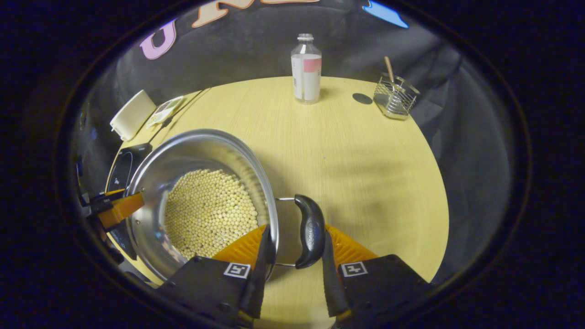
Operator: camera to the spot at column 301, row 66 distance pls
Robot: 20.6 cm
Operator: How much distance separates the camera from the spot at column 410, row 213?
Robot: 17.1 cm
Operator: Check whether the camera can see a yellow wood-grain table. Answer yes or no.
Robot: yes
